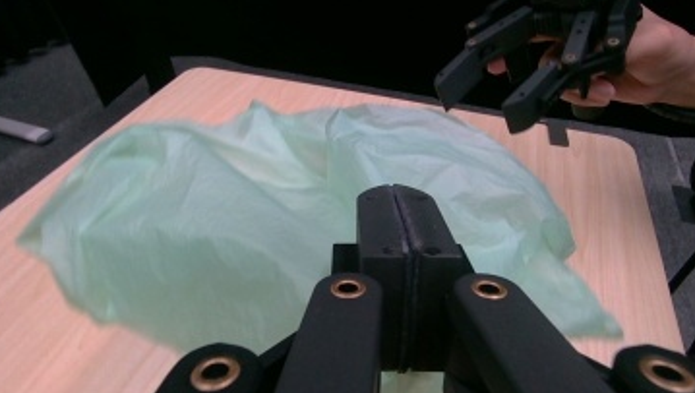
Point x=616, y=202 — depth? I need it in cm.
The camera sees point x=616, y=202 at a depth of 41.1 cm.

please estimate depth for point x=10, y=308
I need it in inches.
The depth of point x=10, y=308 is 13.1 in.

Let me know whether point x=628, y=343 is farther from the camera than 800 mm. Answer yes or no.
No

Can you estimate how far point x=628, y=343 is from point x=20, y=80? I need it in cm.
The distance of point x=20, y=80 from point x=628, y=343 is about 250.6 cm.

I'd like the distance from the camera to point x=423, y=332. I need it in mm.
Point x=423, y=332 sits 81 mm from the camera.

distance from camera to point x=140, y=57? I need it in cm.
From where the picture was taken, point x=140, y=57 is about 152.8 cm away.

